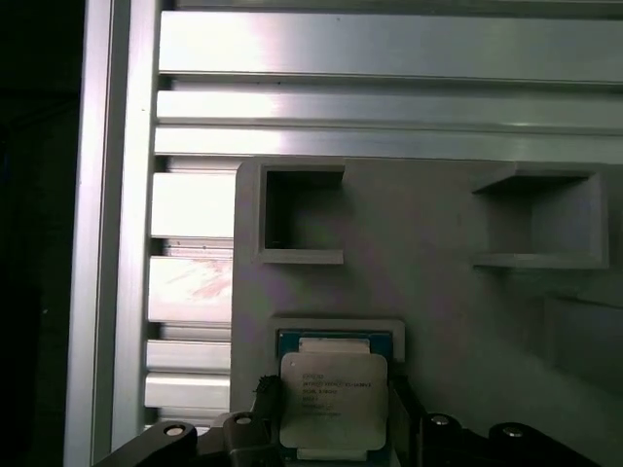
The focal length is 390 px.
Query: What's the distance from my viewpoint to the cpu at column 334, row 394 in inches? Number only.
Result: 5.9
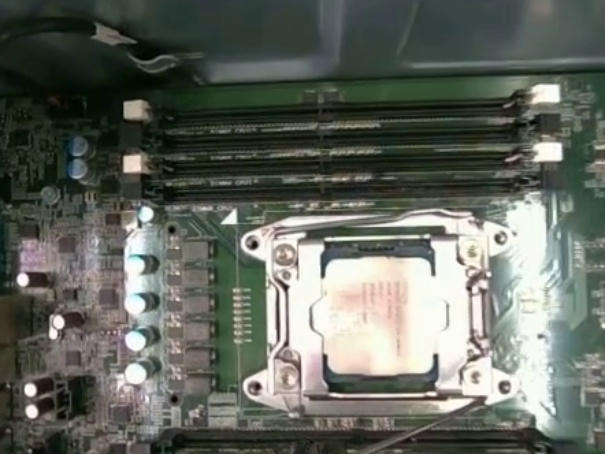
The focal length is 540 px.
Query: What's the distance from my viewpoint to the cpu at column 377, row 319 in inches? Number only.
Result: 7.9
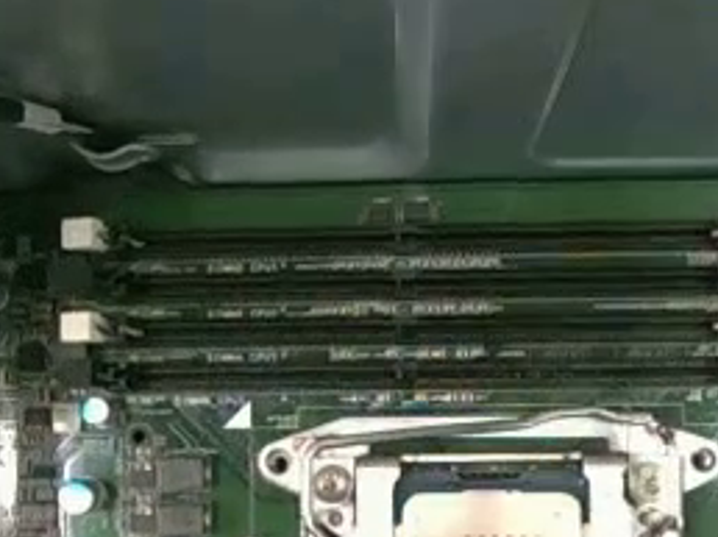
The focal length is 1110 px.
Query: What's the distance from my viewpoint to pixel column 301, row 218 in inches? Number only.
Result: 10.2
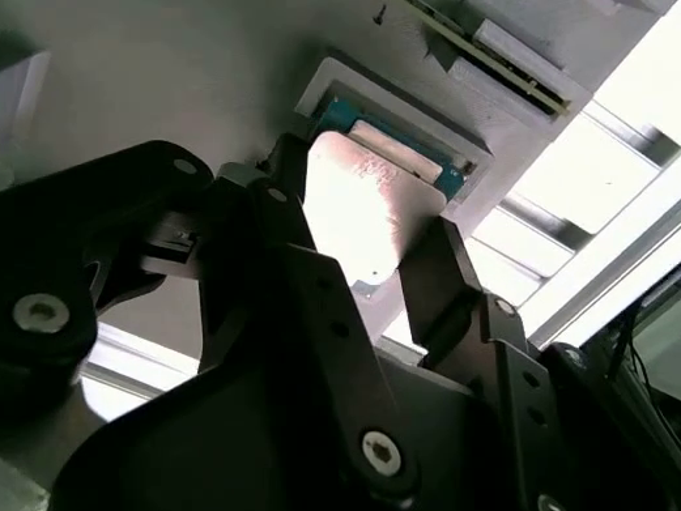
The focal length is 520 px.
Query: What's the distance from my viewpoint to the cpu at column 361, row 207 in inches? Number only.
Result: 5.9
